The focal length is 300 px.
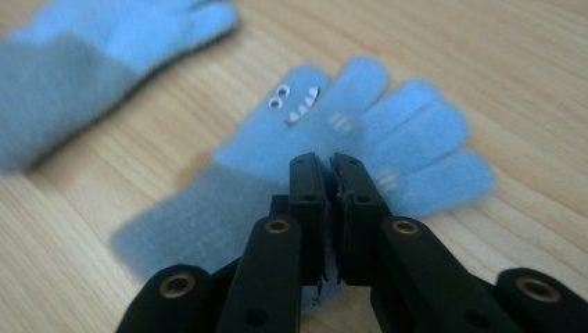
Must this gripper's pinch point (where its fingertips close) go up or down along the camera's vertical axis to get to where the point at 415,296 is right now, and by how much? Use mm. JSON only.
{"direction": "down", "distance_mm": 16}

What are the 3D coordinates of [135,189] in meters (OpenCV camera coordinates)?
(-0.063, 0.009, 0.120)

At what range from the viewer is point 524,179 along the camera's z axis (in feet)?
0.40

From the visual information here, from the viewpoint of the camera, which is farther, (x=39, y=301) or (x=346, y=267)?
(x=39, y=301)

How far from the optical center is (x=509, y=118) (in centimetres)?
13.1

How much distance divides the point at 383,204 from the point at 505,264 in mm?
70

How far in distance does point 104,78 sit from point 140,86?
0.02m

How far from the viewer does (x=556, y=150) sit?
126mm

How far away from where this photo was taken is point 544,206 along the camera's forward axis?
117 mm

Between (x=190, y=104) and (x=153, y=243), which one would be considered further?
(x=190, y=104)

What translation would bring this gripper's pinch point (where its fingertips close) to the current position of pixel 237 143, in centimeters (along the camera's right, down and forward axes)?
(-3.0, -1.5, 0.1)

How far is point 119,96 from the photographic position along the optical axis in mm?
128

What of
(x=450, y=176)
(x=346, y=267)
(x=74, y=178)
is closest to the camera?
(x=346, y=267)

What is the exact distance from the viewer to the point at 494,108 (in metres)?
0.13

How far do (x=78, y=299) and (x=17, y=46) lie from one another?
10.6 centimetres

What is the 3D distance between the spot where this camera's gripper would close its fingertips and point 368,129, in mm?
27

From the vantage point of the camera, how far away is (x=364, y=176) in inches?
3.38

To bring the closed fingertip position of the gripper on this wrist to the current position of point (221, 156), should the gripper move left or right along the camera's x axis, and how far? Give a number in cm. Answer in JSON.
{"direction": "left", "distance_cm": 3.7}

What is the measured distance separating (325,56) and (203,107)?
62mm

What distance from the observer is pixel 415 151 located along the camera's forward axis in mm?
101

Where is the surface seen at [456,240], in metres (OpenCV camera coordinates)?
(0.061, 0.028, 0.112)

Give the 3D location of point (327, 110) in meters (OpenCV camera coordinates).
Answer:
(0.013, -0.021, 0.114)

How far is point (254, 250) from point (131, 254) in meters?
0.07

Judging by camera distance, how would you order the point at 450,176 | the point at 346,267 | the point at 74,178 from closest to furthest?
the point at 346,267 → the point at 450,176 → the point at 74,178

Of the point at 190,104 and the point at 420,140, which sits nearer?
the point at 420,140

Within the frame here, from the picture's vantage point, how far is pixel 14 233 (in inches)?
4.47

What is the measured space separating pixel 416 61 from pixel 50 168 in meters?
0.17
